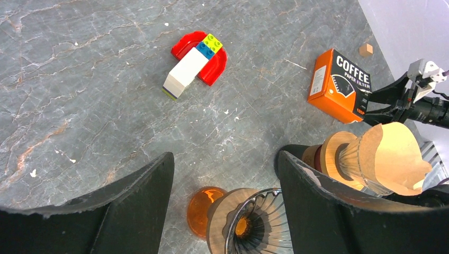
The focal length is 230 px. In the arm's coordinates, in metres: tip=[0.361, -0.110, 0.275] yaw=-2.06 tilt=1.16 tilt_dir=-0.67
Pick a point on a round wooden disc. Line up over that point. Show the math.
Round wooden disc: pixel (342, 137)
Going straight down, the gripper lands at: (166, 173)
Error right in the picture ≈ 0.254 m
Error up in the picture ≈ 0.053 m
Picture right, in the arm's axes = (cos(yaw), sin(yaw)) = (cos(-2.06), sin(-2.06)) = (-0.470, -0.883)
Picture up, in the arm's axes = (-sin(yaw), cos(yaw)) = (0.883, -0.470)
Move = error right × picture right + error up × picture up = 0.254 × (-0.470, -0.883) + 0.053 × (0.883, -0.470) = (-0.073, -0.249) m
Goal = tip + move = (0.361, -0.110) + (-0.073, -0.249) = (0.288, -0.359) m
Length of the move = √((-0.073)² + (-0.249)²) = 0.259 m
Lined up to begin with (within 0.02 m)? 0.259 ≥ 0.02, so no
